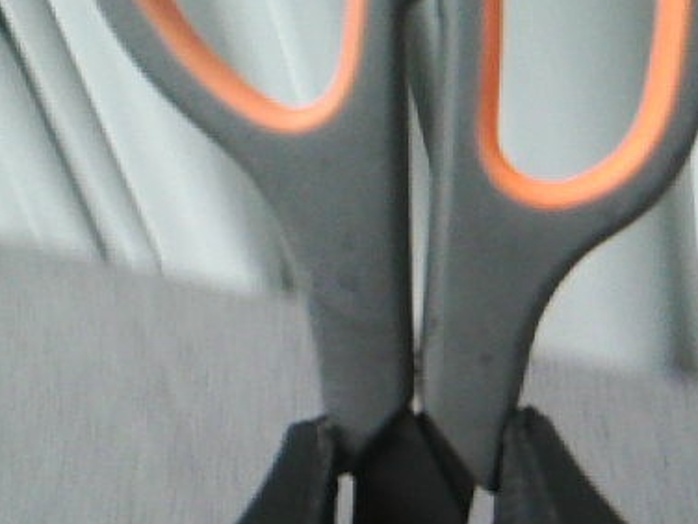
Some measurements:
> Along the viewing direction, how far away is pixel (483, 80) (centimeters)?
approx. 11.5 centimeters
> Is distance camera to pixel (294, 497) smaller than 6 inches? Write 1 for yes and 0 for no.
1
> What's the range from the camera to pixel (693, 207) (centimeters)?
approx. 47.1 centimeters
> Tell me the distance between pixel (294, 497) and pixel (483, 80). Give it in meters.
approx. 0.057 meters
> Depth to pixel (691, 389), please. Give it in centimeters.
approx. 49.5 centimeters
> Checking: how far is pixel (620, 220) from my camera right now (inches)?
approx. 4.5 inches
